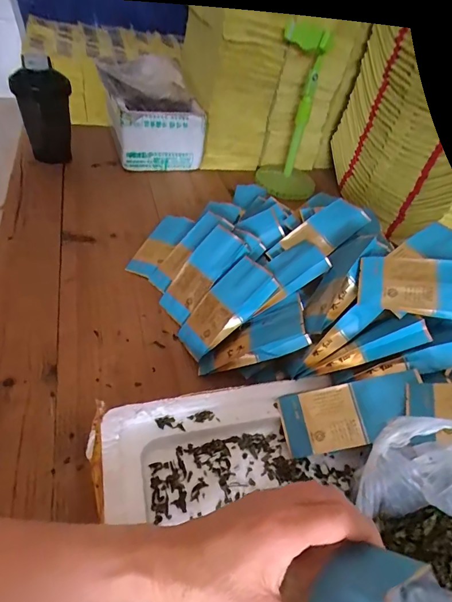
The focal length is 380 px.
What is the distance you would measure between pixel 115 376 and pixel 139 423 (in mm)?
96

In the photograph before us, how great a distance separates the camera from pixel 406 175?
0.638 metres

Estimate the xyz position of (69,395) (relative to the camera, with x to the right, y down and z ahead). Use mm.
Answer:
(-160, 97, 392)

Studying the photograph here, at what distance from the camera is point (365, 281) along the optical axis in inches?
15.10

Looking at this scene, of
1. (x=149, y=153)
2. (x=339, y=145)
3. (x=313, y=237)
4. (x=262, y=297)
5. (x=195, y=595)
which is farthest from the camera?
(x=339, y=145)

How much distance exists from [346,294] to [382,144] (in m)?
0.412

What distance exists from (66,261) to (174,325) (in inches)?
7.39

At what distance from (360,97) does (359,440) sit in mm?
675

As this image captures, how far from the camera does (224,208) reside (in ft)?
1.901

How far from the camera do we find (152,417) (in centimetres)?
33.9

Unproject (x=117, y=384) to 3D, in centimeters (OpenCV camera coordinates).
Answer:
(-11.7, 9.0, 41.2)

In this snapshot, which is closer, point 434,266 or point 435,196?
point 434,266

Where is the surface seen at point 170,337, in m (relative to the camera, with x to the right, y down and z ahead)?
(-0.068, 0.045, 0.466)

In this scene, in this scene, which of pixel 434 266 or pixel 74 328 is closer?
pixel 434 266

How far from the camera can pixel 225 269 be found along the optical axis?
470 mm

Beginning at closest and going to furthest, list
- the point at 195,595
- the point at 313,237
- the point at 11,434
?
the point at 195,595
the point at 11,434
the point at 313,237

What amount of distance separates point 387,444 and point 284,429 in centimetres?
10.3

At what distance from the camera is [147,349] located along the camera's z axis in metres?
0.450

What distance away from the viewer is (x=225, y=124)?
777mm

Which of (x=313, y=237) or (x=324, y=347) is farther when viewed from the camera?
(x=313, y=237)

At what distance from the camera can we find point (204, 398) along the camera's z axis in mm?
356

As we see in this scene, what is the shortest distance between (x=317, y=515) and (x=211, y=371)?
0.214 meters

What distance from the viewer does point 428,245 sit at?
0.412 metres
